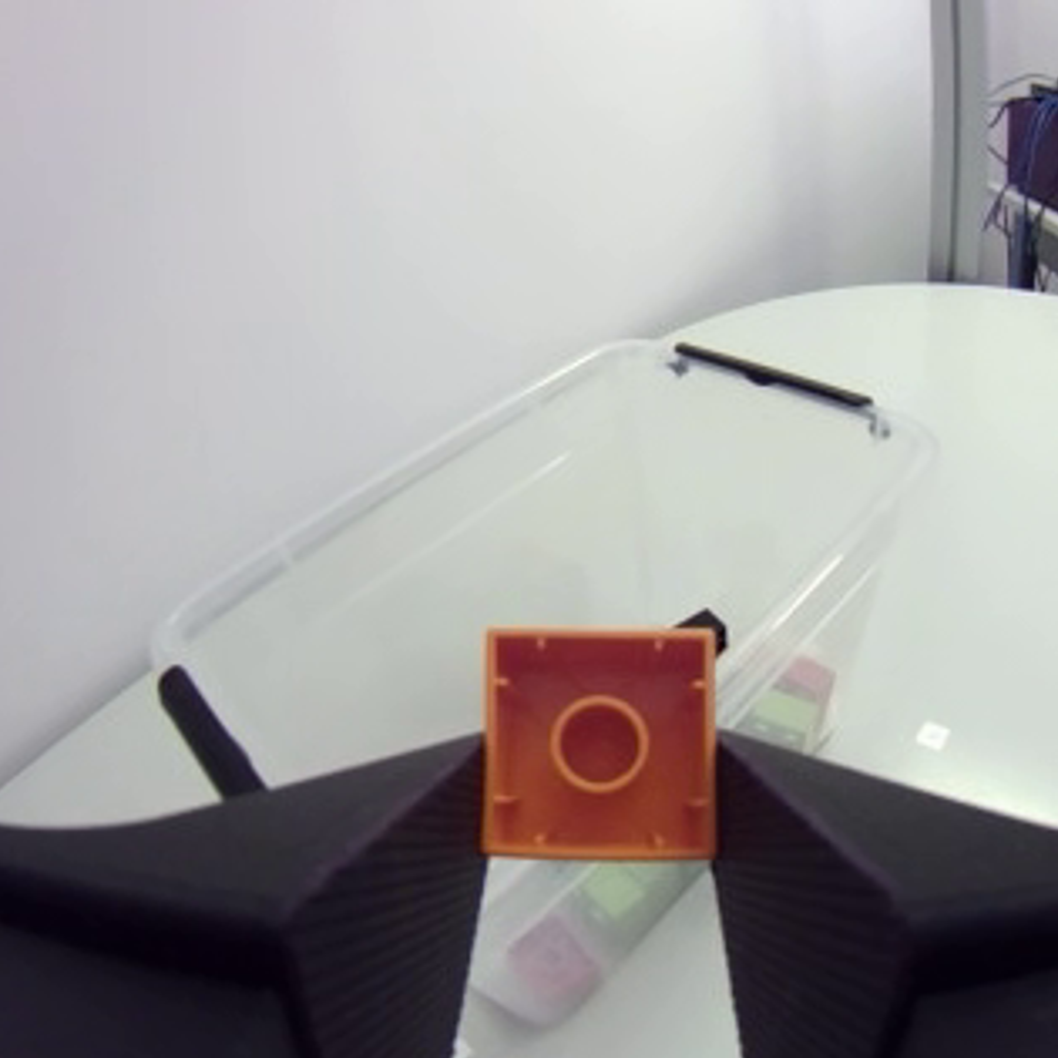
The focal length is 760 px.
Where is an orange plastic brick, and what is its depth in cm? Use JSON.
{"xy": [602, 747], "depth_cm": 10.5}
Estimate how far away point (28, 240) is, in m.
0.348
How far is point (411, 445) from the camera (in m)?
0.645
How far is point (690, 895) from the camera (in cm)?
33.3
